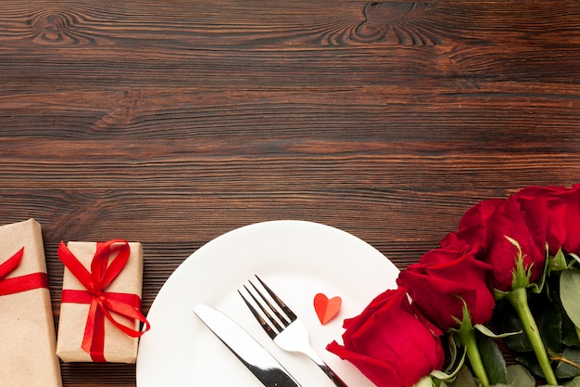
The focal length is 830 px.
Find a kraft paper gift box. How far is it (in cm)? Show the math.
Location: (90, 308)
Edge pixels: (96, 361), (104, 242)
Size in the image = sqrt((104 - 96)^2 + (361 - 242)^2) = 119 px
Real size: about 10.2 cm
Depth = focal length * real size / size in the image = 830 * 10.2 / 119 = 71.1 cm
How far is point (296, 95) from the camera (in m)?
0.797
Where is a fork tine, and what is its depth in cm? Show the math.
Location: (258, 316)
Edge pixels: (239, 290), (274, 337)
Size in the image = sqrt((274 - 239)^2 + (337 - 290)^2) = 59 px
Real size: about 5.1 cm
Depth = focal length * real size / size in the image = 830 * 5.1 / 59 = 71.7 cm
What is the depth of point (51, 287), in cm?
75.1
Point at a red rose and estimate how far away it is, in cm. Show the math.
Location: (450, 287)
Edge pixels: (405, 270), (495, 303)
Size in the image = sqrt((495 - 405)^2 + (303 - 270)^2) = 96 px
Real size: about 7.1 cm
Depth = focal length * real size / size in the image = 830 * 7.1 / 96 = 61.4 cm
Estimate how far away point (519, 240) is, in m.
0.618
